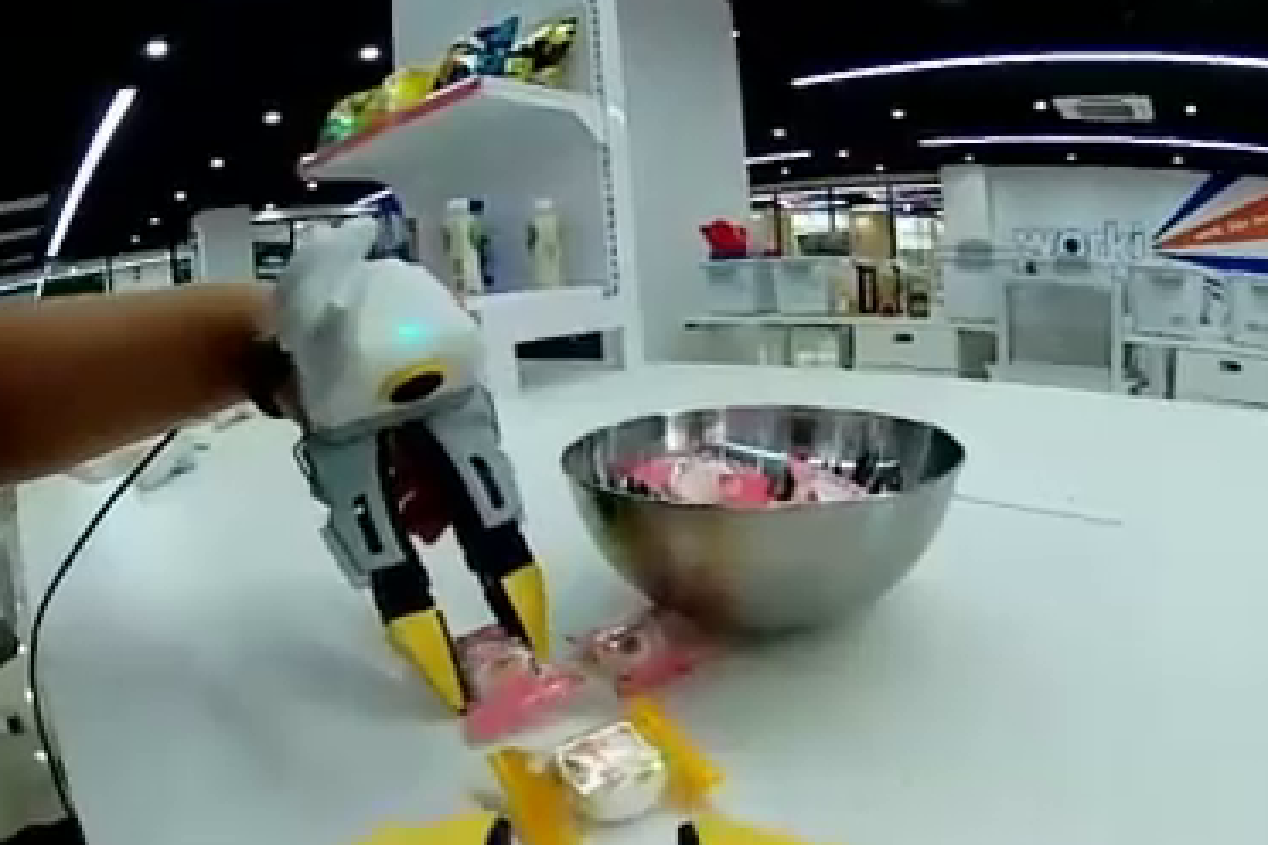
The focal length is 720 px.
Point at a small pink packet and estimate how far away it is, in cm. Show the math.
Location: (512, 686)
Opposite edges: (467, 686), (579, 676)
Span in the image = √((579 − 467)² + (686 − 676)²) = 112 px
True span ≈ 4.9 cm
Depth = focal length × true span / span in the image = 720 × 4.9 / 112 = 31.5 cm
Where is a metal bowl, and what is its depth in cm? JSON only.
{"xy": [785, 567], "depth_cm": 27.5}
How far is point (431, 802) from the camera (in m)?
0.24
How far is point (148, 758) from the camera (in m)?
0.26
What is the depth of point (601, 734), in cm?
24.6
